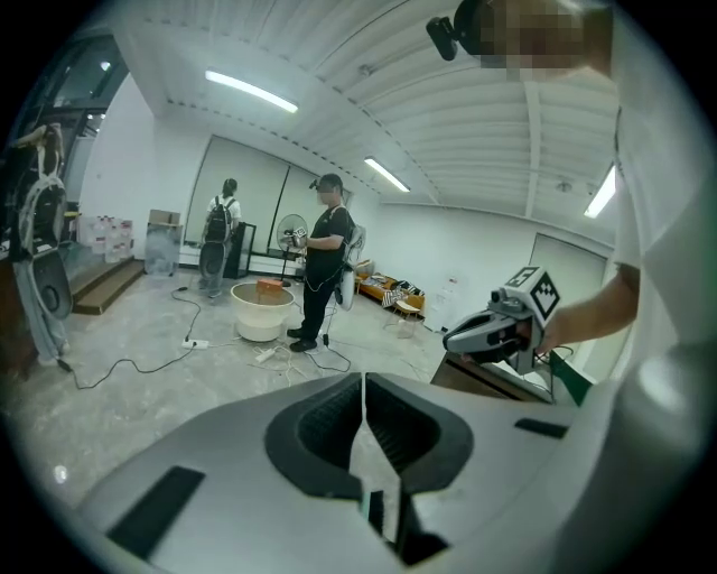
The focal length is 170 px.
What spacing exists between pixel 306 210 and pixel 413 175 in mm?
2616

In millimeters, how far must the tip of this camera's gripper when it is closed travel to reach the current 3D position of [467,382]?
899

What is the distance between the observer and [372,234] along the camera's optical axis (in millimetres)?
5150

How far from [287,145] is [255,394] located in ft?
14.35

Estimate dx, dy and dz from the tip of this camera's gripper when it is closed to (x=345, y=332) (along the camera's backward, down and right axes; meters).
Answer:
(-2.170, 0.576, -0.255)

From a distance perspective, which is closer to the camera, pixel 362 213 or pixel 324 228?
pixel 324 228

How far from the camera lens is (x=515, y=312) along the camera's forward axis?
19.9 centimetres

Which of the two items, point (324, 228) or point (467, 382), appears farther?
point (324, 228)

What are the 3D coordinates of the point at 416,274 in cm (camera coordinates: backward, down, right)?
(-410.4, -31.8, 131.2)

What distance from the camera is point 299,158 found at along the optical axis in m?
3.15

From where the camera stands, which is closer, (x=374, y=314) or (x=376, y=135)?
(x=376, y=135)

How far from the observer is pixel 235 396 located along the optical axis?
851 millimetres

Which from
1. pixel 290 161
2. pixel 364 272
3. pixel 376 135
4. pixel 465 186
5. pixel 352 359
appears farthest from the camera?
pixel 364 272

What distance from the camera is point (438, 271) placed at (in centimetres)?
372.0

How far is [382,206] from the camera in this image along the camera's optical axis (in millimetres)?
4910

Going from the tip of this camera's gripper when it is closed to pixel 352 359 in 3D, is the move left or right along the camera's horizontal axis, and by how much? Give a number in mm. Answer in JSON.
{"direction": "left", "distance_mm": 128}

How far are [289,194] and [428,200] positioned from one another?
337.8cm

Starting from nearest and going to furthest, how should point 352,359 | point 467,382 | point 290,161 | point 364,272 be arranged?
point 467,382 → point 352,359 → point 290,161 → point 364,272

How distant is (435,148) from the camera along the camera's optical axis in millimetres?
2026

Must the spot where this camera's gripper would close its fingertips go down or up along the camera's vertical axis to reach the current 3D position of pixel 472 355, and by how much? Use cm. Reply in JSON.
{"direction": "down", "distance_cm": 6.4}

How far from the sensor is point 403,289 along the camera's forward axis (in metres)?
3.89

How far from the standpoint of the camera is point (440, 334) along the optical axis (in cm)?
326.8

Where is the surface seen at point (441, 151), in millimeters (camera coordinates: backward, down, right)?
(-2045, -2067, 1198)

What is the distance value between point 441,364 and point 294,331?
5.065 ft

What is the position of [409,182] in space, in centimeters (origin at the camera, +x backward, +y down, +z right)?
(-342.0, -238.1, 104.2)

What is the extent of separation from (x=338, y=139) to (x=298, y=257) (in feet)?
9.10

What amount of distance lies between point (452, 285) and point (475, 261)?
74.8 cm
